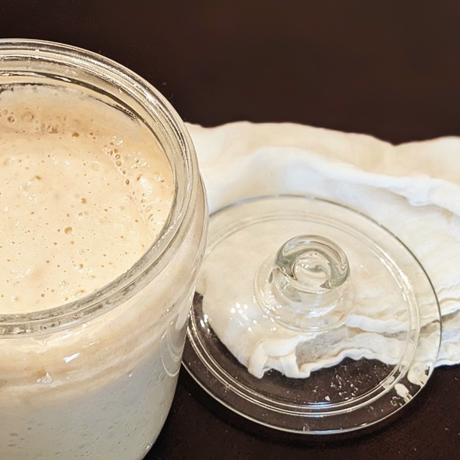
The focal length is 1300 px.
How far is the surface at column 434, row 51 from me, looking through this camera? Report lengths in inches. Just the number.
24.7
How far is the jar lid from me, looking through this camera? Report lengths in inches. Just the number.
21.0
How far is the surface at column 98, row 158 from me, looking through this camera? Report lengths in inches. Just the number.
18.7
How far is the surface at column 403, row 269 from me, looking through this camera? Report lengths in inches. Just the number.
21.8
How far is the surface at column 361, row 21 from me, looking through this camera? Report lengths in inches. Just the number.
25.1
